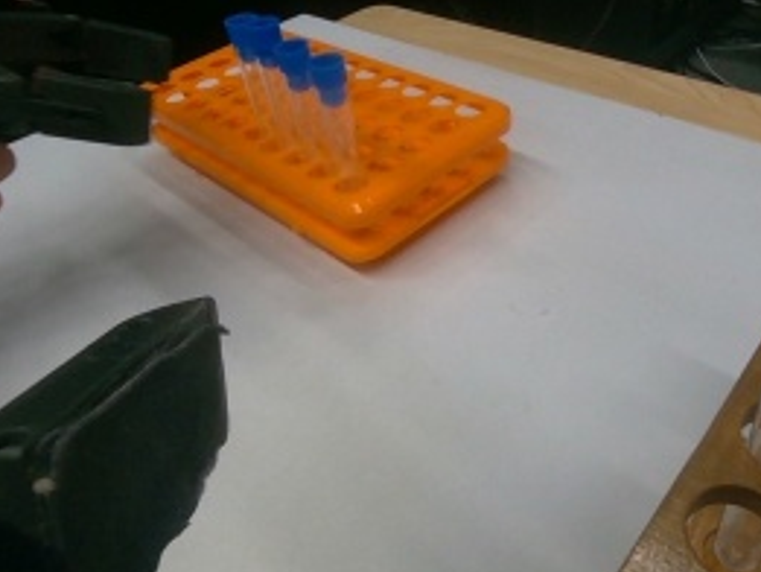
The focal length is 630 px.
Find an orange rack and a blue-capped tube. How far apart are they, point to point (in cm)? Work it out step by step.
Orange rack: at (430, 126), depth ≈ 35.3 cm
Blue-capped tube: at (328, 65), depth ≈ 27.8 cm
Offset across the image ≈ 4.2 cm
Depth offset = 35.3 - 27.8 = 7.5 cm
Straight-line distance = √(offset across the image² + depth offset²) = √(4.2² + 7.5²) = 8.6 cm
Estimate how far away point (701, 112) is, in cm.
46.1
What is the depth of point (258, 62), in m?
0.306
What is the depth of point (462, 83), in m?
0.490
